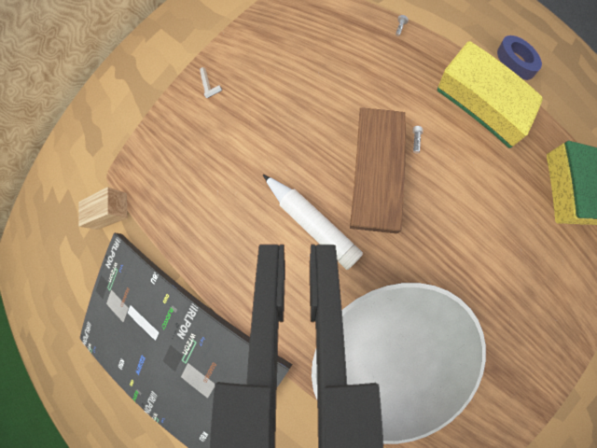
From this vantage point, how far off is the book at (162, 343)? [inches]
9.0 inches

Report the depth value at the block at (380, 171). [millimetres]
203 millimetres

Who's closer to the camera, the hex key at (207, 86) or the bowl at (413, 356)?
the bowl

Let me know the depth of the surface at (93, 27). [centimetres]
29.4 centimetres

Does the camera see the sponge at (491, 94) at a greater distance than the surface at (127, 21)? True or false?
false

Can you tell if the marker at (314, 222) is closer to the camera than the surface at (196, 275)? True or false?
true

